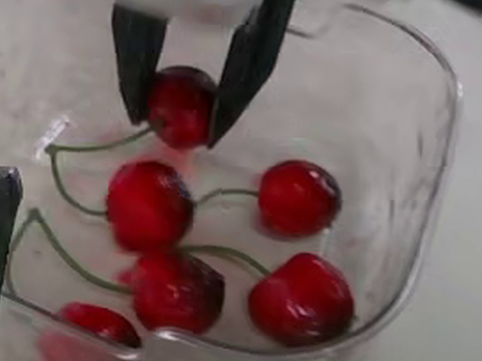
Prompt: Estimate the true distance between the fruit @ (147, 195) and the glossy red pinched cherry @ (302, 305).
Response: Around 6.0cm

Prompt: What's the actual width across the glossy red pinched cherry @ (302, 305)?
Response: Around 3.0cm

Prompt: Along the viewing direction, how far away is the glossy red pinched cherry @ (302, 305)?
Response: Around 21.2cm

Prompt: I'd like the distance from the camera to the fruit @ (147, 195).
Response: Around 22.7cm

